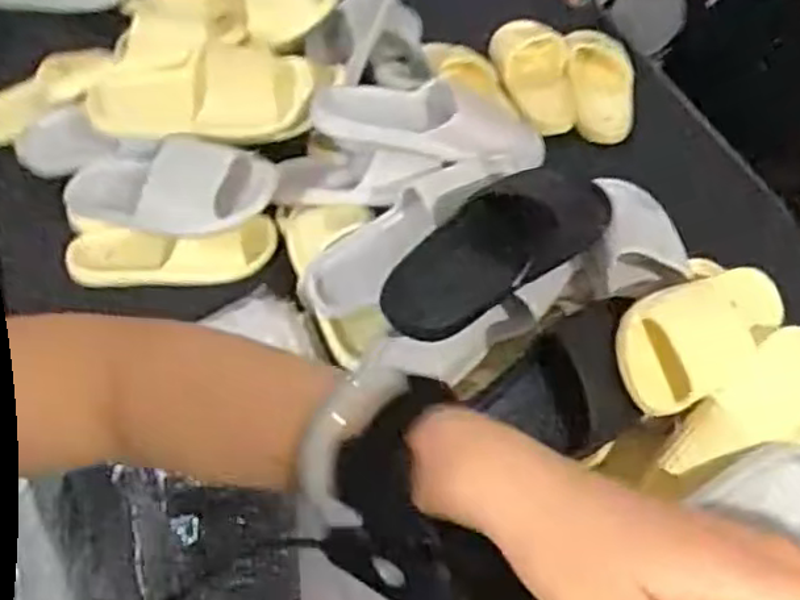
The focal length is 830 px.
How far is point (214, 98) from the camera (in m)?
0.968
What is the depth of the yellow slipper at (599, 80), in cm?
126.1
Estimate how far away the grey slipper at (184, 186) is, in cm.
98.0
